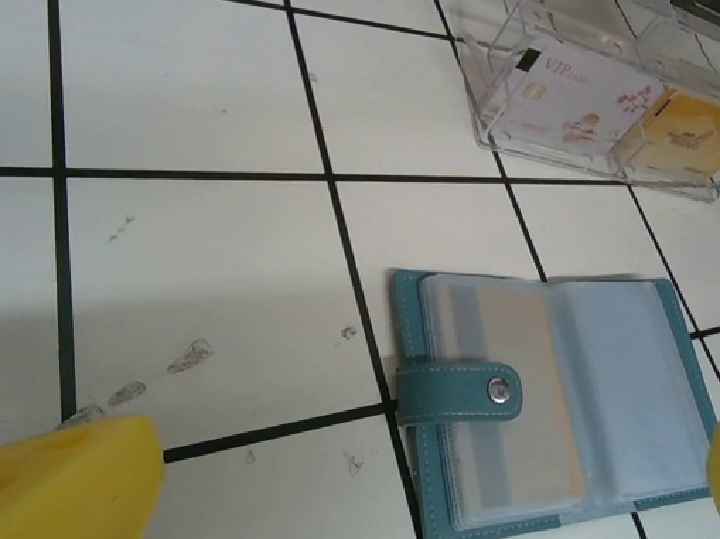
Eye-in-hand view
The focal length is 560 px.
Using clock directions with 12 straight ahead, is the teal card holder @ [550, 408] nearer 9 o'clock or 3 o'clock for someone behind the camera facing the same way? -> 3 o'clock.
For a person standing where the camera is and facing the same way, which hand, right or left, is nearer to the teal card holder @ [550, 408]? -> Right.
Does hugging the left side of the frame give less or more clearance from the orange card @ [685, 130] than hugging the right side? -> More.
